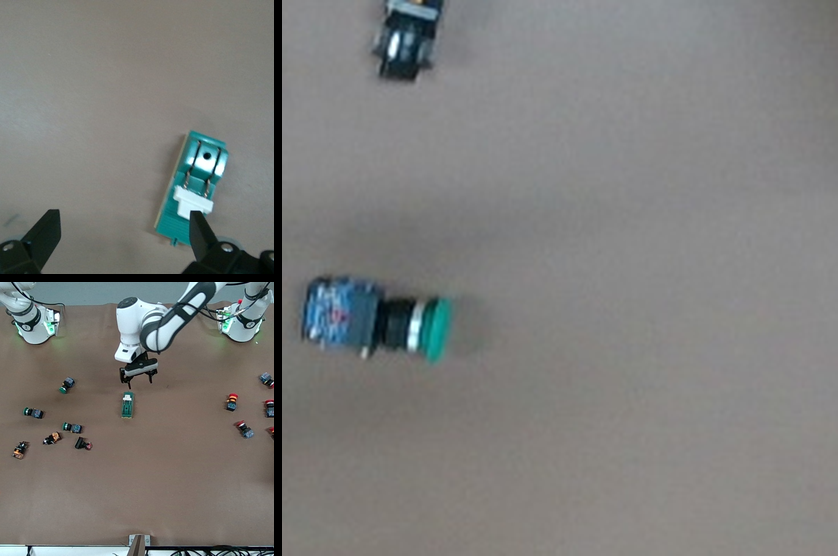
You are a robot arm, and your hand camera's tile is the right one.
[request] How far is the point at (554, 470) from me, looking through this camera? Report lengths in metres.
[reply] 0.652
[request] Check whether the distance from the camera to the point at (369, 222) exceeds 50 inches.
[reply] No.
